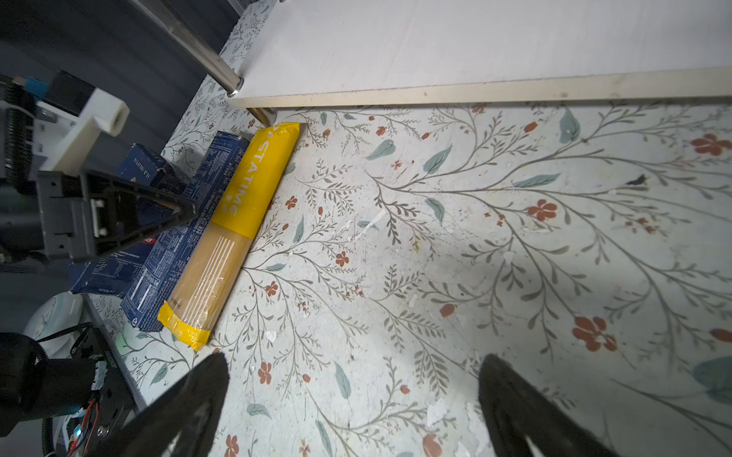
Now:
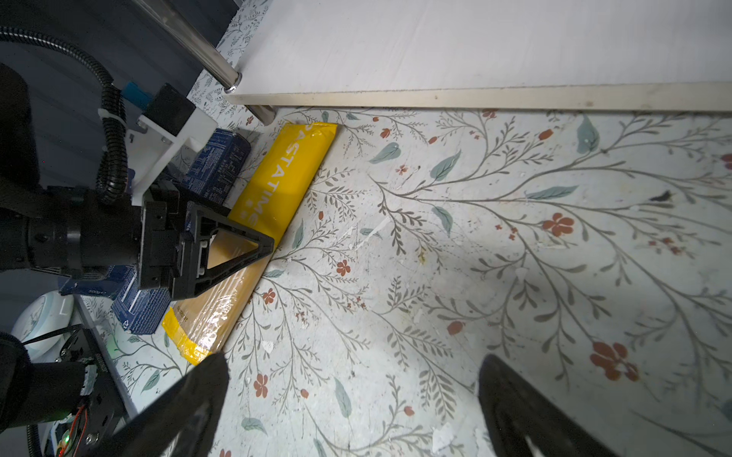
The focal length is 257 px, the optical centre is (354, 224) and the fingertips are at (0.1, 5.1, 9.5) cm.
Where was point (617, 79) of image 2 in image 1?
[588, 71]
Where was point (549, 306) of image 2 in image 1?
[535, 286]
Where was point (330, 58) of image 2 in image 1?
[326, 61]
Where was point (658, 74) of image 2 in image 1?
[624, 66]
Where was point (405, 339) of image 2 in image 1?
[401, 323]
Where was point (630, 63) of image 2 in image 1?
[598, 57]
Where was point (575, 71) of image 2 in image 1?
[551, 65]
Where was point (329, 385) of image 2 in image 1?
[329, 369]
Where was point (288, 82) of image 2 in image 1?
[287, 85]
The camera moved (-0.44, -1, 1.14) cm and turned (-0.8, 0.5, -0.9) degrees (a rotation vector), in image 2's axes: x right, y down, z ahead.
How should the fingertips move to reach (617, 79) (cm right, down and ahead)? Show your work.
In image 1: (588, 71)
Lens distortion: small
Corrected for the turn = (588, 71) rotated by (0.8, -0.5, 0.9) degrees = (588, 71)
Shift in x = 588 - 617 = -29 px
Pixels from centre = 588 - 354 = 234 px
Depth = (focal length * move right - pixels from centre * move ahead) / shift = (257 * (-0.44) - 234 * 1.14) / (-29) = (-113.08 - 266.76) / (-29) = -379.84 / (-29) = 13.1 cm
Right of the camera ≈ 13.5 cm
Down from the camera ≈ -6.9 cm
Offset = (right, down, depth) - fingertips = (13.5, -6.9, 13.1) - (0.1, 5.1, 9.5) = (13.4, -12.0, 3.6) cm
Is that point where the fingertips would close? no
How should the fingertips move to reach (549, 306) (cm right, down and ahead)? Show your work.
In image 1: (535, 286)
Lens distortion: small
Corrected for the turn = (535, 286) rotated by (0.8, -0.5, 0.9) degrees = (530, 285)
Shift in y = 285 - 306 = -21 px
Pixels from centre = 285 - 224 = 61 px
Depth = (focal length * move down - pixels from centre * move ahead) / shift = (257 * (-1) - 61 * 1.14) / (-21) = (-257 - 69.54) / (-21) = -326.54 / (-21) = 15.5 cm
Right of the camera ≈ 11.8 cm
Down from the camera ≈ 4.7 cm
Offset = (right, down, depth) - fingertips = (11.8, 4.7, 15.5) - (0.1, 5.1, 9.5) = (11.7, -0.4, 6.0) cm
Is that point where the fingertips would close? no
